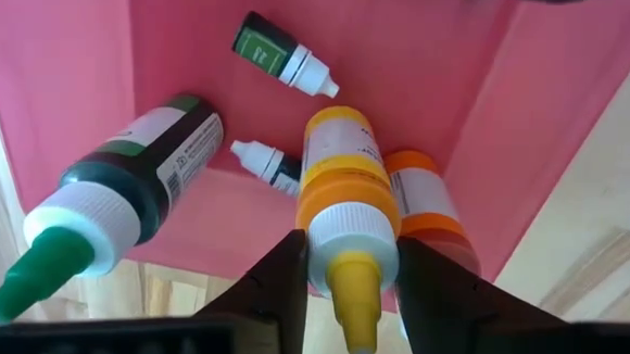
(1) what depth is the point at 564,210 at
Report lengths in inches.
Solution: 7.5 in
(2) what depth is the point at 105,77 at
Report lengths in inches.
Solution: 6.9 in
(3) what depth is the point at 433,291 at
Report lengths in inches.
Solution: 3.1 in
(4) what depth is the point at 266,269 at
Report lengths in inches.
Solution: 3.0 in
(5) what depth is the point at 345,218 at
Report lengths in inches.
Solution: 3.8 in
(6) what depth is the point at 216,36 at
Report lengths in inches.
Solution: 6.4 in
